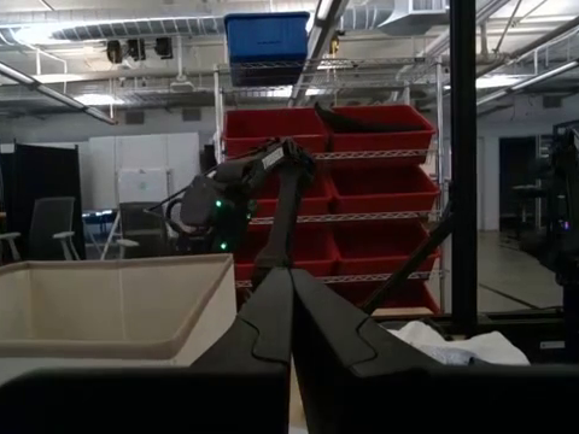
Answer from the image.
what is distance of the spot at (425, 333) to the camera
0.62 meters
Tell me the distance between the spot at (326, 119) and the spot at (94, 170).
3.78 meters
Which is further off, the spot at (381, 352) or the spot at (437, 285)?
The spot at (437, 285)
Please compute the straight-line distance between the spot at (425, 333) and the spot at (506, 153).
5.47 meters
